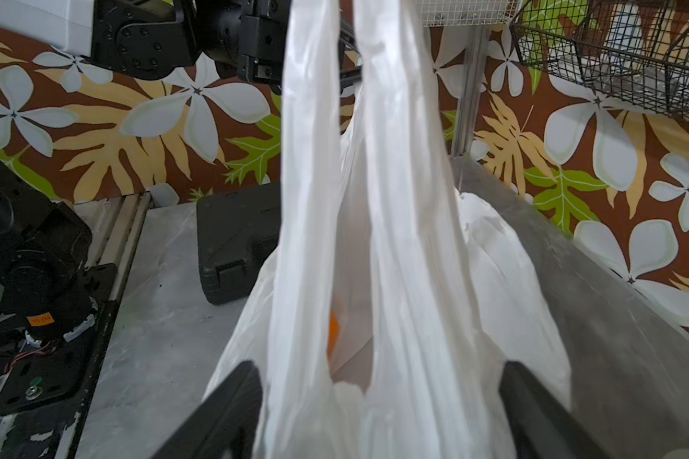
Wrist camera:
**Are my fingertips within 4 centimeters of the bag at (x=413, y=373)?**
Yes.

